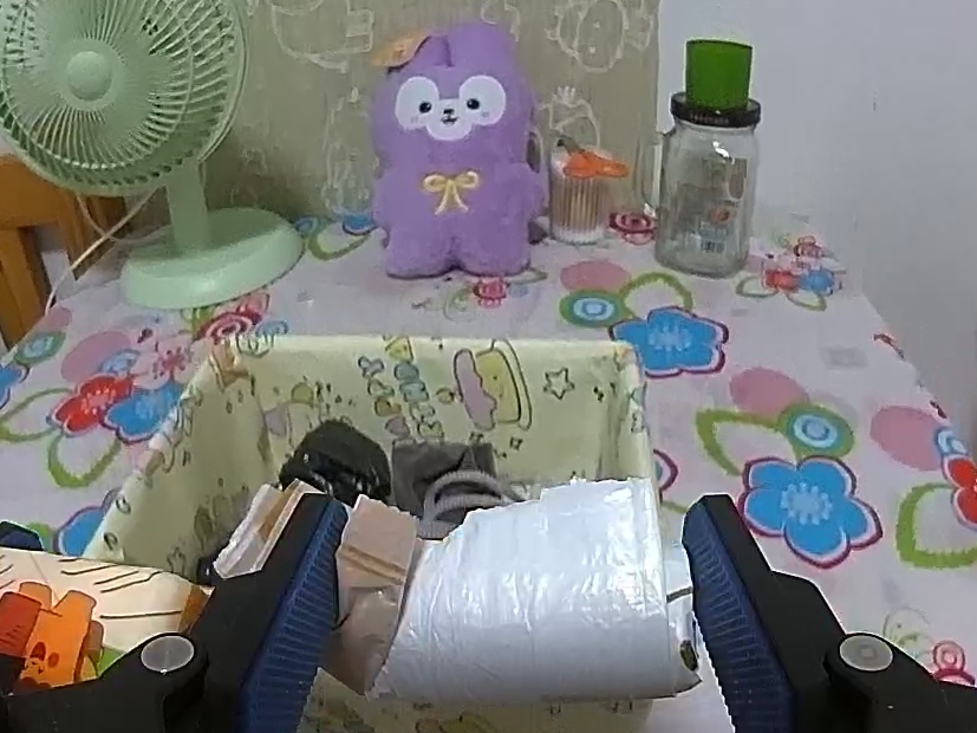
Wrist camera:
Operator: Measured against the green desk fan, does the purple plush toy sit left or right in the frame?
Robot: right
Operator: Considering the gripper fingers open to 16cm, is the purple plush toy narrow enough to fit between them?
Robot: yep
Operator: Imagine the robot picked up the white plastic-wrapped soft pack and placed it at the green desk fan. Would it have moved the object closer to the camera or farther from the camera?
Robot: farther
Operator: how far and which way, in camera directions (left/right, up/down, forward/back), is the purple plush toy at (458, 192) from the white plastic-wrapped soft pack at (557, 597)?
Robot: left by 5.1cm, up by 14.9cm, forward by 45.9cm
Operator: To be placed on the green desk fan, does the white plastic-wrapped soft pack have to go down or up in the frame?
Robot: up
